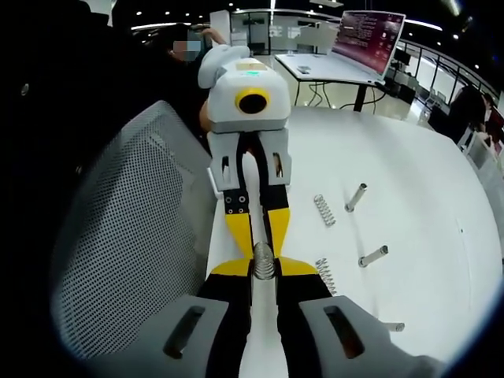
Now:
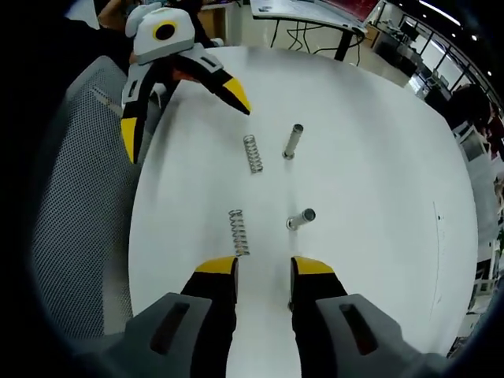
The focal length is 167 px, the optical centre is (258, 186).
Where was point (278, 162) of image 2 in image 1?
[344, 214]
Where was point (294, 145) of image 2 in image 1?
[357, 199]
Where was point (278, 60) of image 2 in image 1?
[315, 119]
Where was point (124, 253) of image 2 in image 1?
hidden
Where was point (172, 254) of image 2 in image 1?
[263, 305]
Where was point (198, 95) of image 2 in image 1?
hidden
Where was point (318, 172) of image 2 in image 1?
[373, 218]
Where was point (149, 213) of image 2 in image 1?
hidden
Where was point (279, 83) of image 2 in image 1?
[324, 143]
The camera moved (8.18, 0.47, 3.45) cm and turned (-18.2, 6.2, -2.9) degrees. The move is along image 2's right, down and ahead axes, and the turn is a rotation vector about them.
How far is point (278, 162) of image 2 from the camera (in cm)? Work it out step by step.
Same point in image 1: (344, 214)
Lens distortion: too large to triangulate
Depth ~ 21.6 cm
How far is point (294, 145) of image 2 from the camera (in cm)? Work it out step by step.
Same point in image 1: (357, 199)
Lens distortion: too large to triangulate
Depth ~ 19.3 cm
